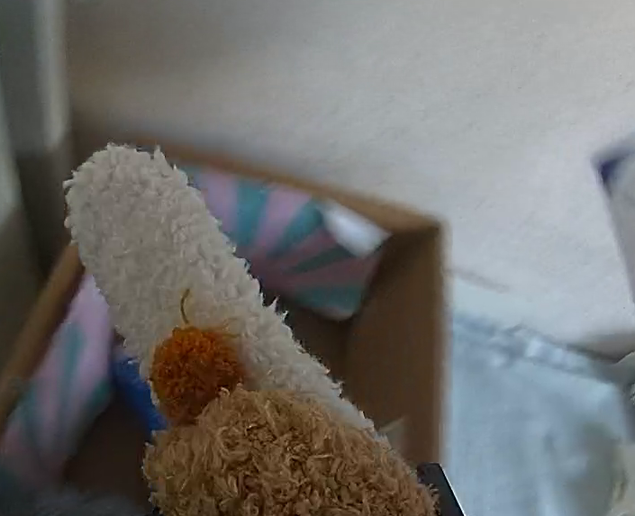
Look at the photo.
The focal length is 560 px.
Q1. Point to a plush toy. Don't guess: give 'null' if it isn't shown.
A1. x=291, y=497

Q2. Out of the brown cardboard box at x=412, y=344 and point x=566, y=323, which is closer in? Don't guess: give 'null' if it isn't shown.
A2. brown cardboard box at x=412, y=344

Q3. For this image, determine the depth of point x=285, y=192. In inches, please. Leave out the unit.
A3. 12.4

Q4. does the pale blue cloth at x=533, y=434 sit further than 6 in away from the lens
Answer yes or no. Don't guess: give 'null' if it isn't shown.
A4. Yes

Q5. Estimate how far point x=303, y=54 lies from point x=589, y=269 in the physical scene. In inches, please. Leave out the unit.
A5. 9.2

